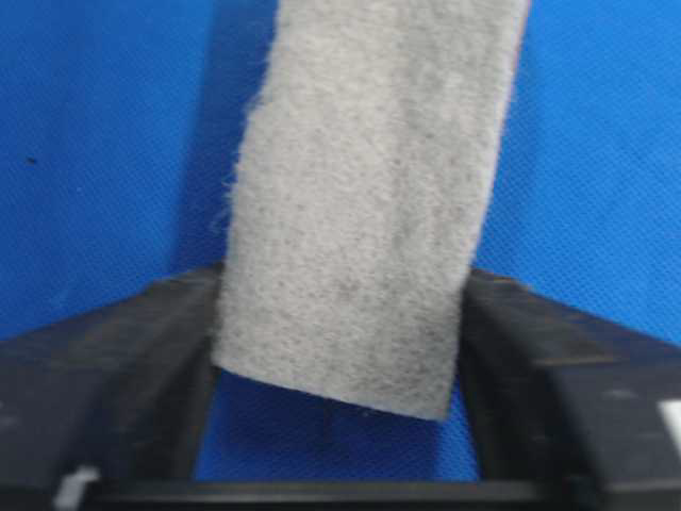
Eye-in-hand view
Pixel <411, 17> lies at roughly 13 centimeters from the camera.
The camera depth at the sponge seen at <362, 213> is 13 centimeters.
Between pixel <493, 225> and pixel <322, 71>, the greater distance from the camera belongs to pixel <493, 225>.
